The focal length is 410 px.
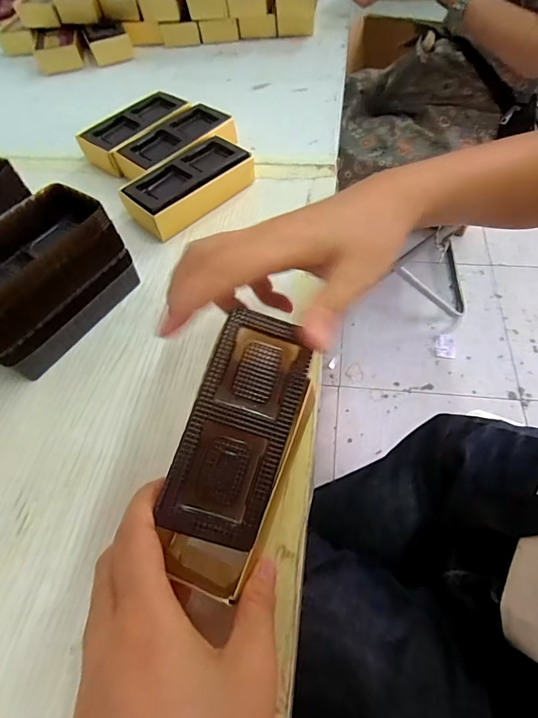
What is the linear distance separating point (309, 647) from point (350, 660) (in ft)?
0.095

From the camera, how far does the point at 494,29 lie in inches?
21.71

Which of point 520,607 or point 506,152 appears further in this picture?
point 520,607

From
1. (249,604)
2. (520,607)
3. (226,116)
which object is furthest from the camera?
(226,116)

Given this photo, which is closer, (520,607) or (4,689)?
(4,689)

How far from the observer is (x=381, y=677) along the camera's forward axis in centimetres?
29.5

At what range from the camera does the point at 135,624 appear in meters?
0.167

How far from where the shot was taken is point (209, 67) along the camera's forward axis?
0.538 m

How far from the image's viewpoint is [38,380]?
1.017 ft

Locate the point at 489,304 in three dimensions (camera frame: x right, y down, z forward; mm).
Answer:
(648, -163, 1149)

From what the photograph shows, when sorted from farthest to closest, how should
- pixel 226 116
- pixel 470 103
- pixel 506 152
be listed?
1. pixel 470 103
2. pixel 226 116
3. pixel 506 152

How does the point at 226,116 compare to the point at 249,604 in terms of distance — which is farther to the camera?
the point at 226,116

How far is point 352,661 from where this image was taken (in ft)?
0.965

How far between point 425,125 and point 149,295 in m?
0.658

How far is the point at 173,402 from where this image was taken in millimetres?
292

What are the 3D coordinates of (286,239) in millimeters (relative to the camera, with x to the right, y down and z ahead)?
(8, -58, 192)

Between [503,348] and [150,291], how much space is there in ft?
3.373

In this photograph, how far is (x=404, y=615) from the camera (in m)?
0.327

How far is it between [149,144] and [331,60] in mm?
314

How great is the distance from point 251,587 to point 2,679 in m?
0.128

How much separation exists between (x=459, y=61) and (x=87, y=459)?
32.76 inches

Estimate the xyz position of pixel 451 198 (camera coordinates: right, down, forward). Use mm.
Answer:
(114, -100, 237)

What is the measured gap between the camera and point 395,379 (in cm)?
107.1
